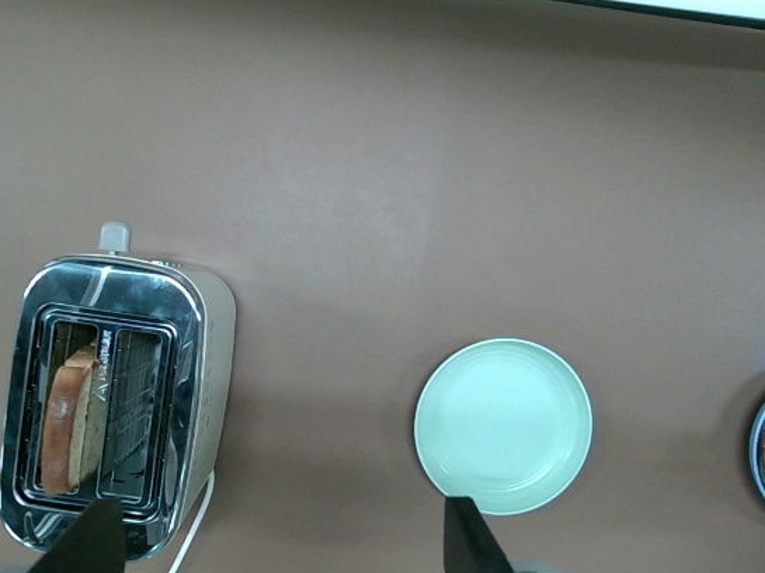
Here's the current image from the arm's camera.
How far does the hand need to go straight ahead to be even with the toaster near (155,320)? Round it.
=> 27 cm.
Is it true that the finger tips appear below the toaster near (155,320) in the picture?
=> Yes.
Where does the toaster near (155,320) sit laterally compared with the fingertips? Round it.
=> 12 cm to the left.
